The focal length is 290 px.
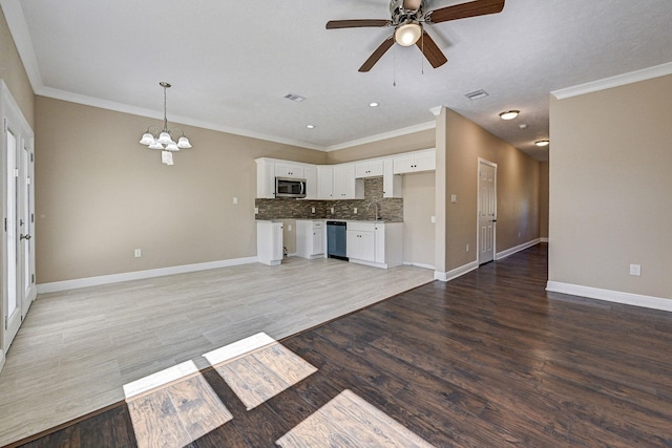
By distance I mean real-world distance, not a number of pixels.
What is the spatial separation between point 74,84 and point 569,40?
5537 mm

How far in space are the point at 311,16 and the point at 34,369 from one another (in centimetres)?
338

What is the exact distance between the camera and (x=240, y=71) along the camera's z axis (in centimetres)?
329

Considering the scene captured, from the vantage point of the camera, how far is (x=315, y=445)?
1395mm

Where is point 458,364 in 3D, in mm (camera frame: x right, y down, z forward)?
(901, 1037, 2119)

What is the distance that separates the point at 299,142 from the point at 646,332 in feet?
20.3

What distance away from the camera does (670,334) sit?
2.60 metres

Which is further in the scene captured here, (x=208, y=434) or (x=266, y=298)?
(x=266, y=298)

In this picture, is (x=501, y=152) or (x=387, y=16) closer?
(x=387, y=16)

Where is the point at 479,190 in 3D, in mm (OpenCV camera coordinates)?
(2730, -640, 5477)

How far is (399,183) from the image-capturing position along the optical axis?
5.75 meters

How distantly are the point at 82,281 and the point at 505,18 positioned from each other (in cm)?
583

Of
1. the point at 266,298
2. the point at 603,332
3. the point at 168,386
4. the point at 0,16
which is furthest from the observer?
the point at 266,298

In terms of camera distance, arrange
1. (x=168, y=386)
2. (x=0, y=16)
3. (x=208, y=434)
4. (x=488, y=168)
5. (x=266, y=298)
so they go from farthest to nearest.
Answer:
(x=488, y=168), (x=266, y=298), (x=0, y=16), (x=168, y=386), (x=208, y=434)

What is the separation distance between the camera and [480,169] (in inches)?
217

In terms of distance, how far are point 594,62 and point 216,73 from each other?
414cm

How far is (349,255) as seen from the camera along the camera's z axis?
19.9 feet

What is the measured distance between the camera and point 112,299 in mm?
3547

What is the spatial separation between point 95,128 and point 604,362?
6285 millimetres

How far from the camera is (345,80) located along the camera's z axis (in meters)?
3.49

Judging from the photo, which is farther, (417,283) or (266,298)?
(417,283)

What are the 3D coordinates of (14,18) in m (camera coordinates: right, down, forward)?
(-2.64, -1.69, 2.36)

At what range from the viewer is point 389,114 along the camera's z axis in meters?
4.79
